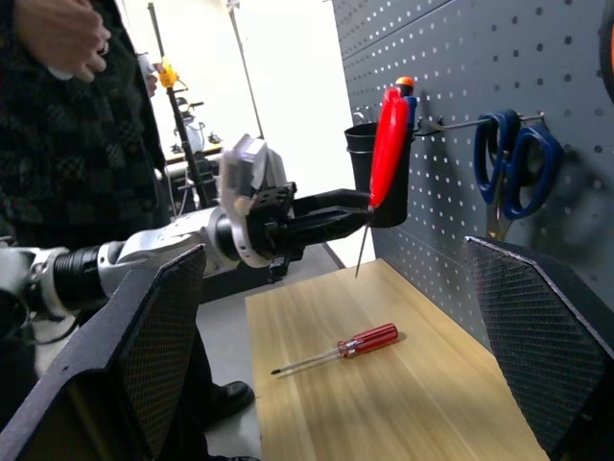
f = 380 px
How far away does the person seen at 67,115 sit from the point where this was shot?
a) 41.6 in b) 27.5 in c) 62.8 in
b
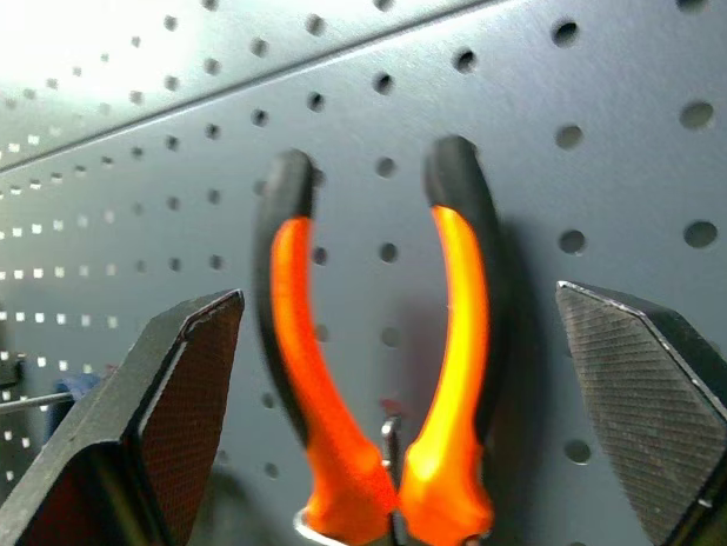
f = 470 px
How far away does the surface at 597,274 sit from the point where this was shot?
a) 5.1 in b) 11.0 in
a
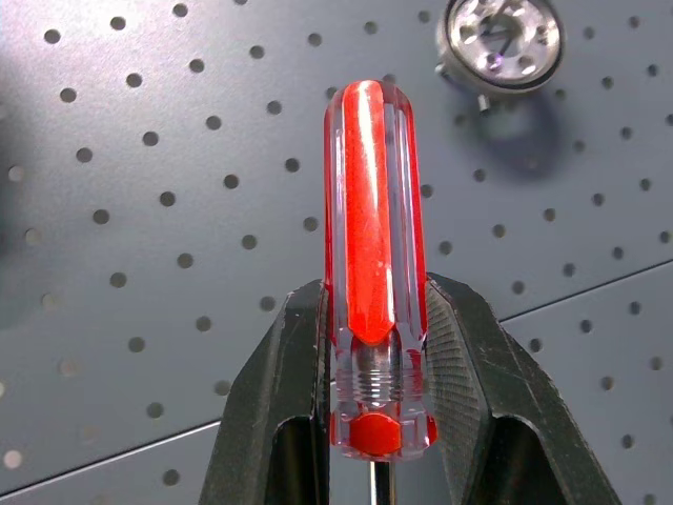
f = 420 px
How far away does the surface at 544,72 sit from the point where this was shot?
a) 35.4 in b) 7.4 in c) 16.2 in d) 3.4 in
b
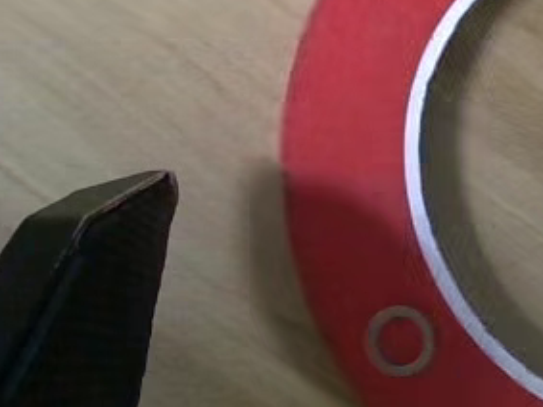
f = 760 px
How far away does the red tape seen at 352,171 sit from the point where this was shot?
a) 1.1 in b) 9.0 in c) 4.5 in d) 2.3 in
c
